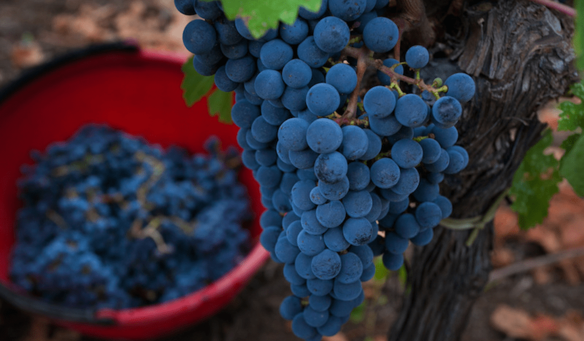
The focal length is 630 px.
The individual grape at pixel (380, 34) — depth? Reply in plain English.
The individual grape at pixel (380, 34) lies at roughly 267 mm from the camera.
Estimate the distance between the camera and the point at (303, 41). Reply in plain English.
The depth of the point at (303, 41) is 273 mm.
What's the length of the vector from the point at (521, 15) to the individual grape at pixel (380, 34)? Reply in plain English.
Straight-line distance, the point at (521, 15) to the individual grape at pixel (380, 34): 99 mm.
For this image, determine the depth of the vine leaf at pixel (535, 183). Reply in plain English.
The distance from the camera to the vine leaf at pixel (535, 183) is 366 mm.
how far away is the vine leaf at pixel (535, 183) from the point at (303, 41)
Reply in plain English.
In the real scene, the point at (303, 41) and the vine leaf at pixel (535, 183) are separated by 177 mm, point to point.
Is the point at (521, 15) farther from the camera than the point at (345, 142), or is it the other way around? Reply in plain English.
Measured from the camera, the farther of the point at (521, 15) and the point at (345, 142) is the point at (521, 15).
